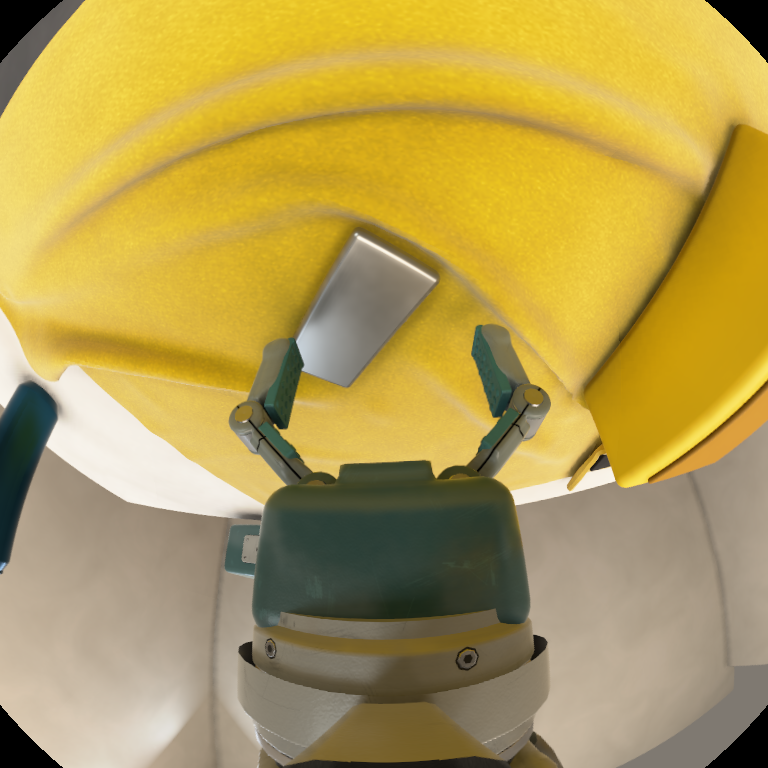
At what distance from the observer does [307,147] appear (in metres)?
0.077

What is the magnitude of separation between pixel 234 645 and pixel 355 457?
1821 millimetres

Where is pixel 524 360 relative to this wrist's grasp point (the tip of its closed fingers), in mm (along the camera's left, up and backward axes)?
(-78, -3, -38)

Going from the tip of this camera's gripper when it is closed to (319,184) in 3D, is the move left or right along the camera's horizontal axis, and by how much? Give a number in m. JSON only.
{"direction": "left", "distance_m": 0.022}

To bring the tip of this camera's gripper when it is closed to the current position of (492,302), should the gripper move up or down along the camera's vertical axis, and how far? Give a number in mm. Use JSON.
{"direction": "up", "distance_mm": 17}

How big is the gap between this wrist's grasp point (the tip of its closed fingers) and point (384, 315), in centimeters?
1.3

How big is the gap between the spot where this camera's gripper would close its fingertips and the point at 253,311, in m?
0.065

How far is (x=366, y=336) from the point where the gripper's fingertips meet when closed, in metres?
0.017

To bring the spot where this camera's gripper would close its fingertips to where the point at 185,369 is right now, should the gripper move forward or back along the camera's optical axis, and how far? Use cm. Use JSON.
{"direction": "forward", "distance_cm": 2.1}

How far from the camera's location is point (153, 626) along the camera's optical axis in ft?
2.517

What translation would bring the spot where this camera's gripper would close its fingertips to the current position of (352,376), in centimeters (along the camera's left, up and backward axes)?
(1.7, -1.3, -3.4)

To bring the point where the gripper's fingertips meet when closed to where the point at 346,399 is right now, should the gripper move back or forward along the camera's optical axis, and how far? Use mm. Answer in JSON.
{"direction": "forward", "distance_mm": 61}

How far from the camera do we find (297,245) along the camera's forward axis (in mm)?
106

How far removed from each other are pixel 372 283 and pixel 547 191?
79mm

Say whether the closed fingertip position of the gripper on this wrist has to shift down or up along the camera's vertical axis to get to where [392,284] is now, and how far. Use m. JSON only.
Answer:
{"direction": "up", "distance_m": 0.022}

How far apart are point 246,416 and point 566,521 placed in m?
1.749

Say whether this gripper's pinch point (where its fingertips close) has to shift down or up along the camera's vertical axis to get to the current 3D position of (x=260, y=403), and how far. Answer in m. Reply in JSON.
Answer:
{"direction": "down", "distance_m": 0.023}

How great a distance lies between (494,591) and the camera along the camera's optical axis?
0.043 meters

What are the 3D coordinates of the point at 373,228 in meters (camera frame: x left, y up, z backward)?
(0.004, 0.058, -0.102)

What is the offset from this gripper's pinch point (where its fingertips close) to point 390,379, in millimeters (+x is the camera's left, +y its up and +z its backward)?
(-3, -14, -49)
